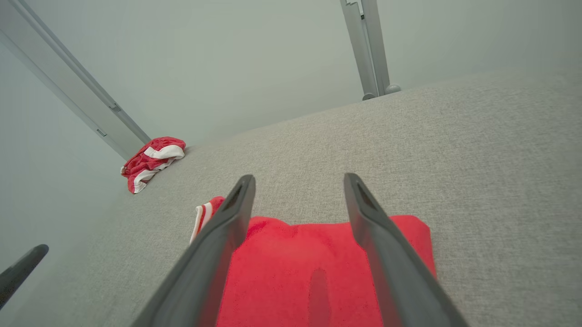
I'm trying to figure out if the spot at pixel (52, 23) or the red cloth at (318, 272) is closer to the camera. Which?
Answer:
red cloth at (318, 272)
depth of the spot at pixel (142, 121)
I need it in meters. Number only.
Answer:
0.972
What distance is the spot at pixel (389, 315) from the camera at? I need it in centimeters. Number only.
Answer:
6.1
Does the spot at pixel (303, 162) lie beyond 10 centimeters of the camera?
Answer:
yes
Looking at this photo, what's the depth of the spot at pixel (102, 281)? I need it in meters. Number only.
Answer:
0.302
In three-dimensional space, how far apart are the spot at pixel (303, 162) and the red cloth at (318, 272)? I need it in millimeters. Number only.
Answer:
157
